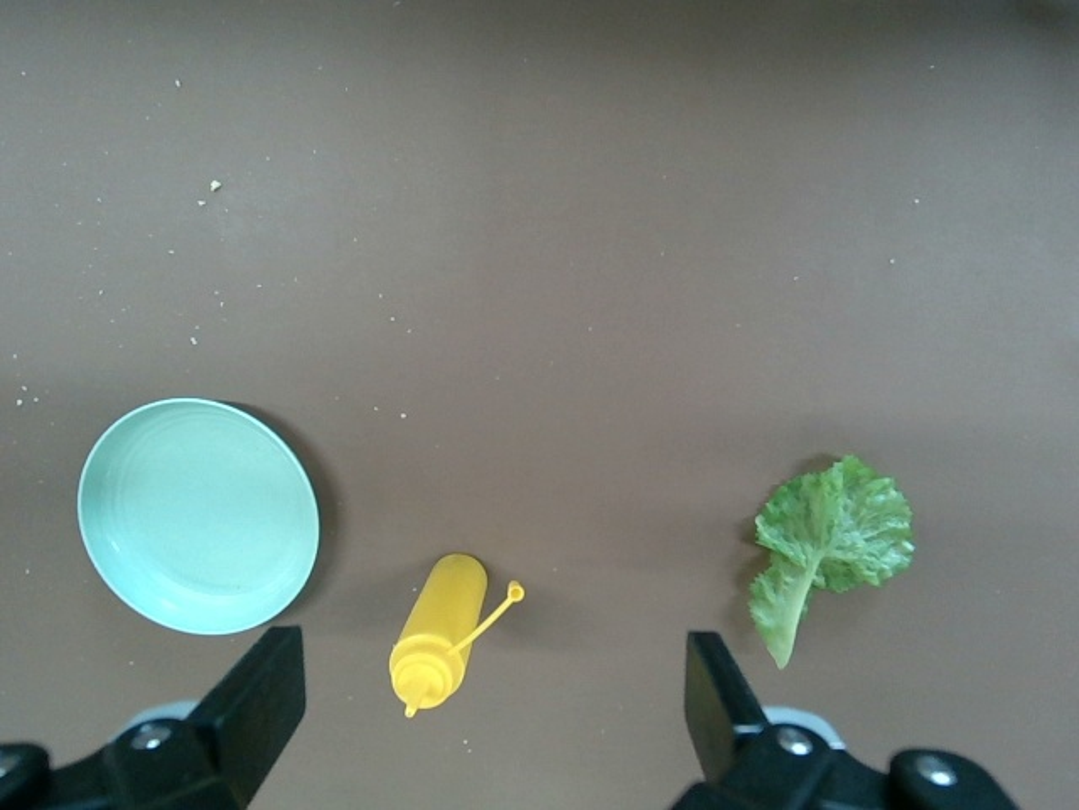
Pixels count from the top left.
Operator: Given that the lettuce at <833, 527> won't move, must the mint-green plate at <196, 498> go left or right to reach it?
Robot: right
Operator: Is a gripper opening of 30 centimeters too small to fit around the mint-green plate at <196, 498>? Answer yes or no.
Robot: no
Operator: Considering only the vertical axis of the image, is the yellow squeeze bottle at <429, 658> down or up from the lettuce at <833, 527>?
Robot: down
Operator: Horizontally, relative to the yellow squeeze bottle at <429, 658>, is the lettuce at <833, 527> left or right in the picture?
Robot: right
